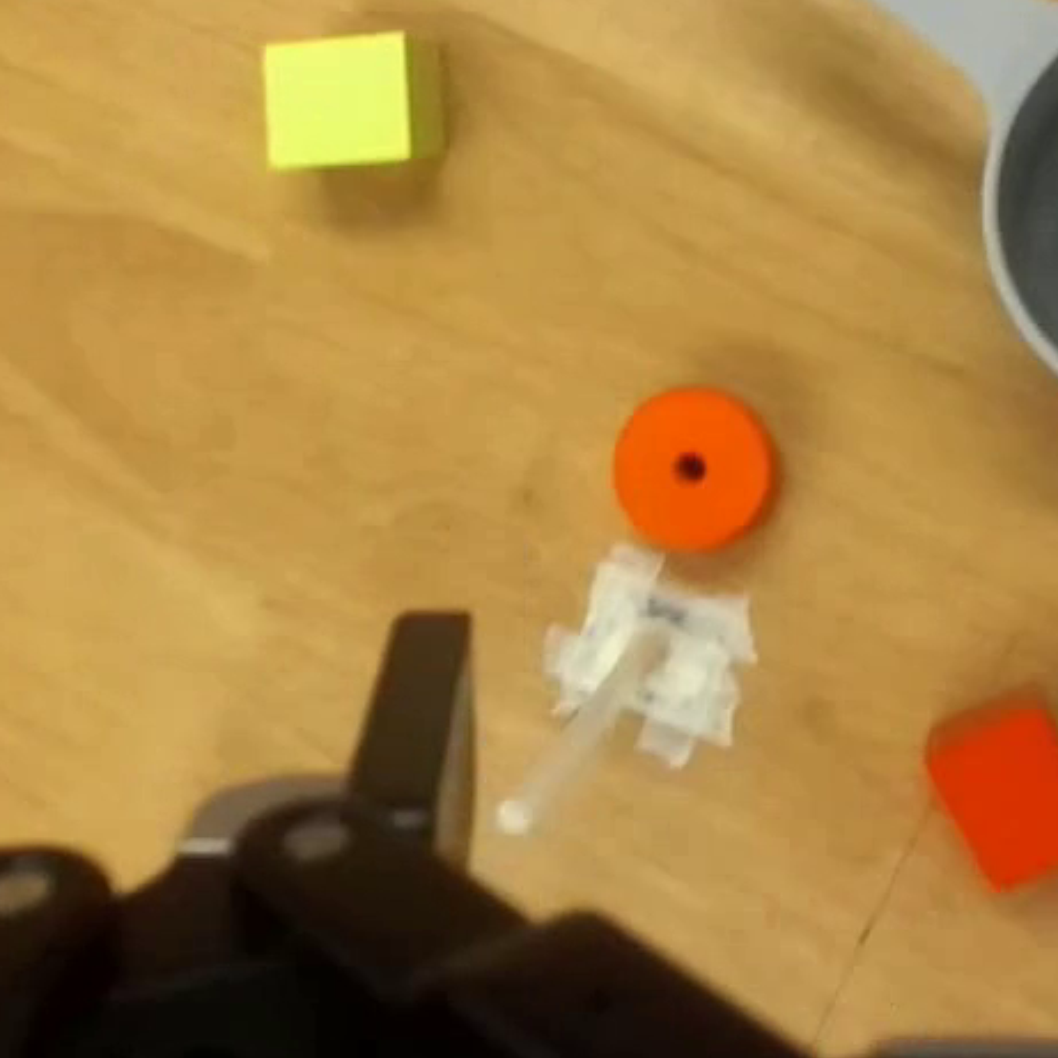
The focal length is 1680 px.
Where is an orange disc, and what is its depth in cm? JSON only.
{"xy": [703, 501], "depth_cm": 37.5}
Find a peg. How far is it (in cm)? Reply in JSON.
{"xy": [586, 733], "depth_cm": 34.3}
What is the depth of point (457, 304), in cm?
40.6
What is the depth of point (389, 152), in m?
0.379
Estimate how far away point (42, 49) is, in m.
0.426
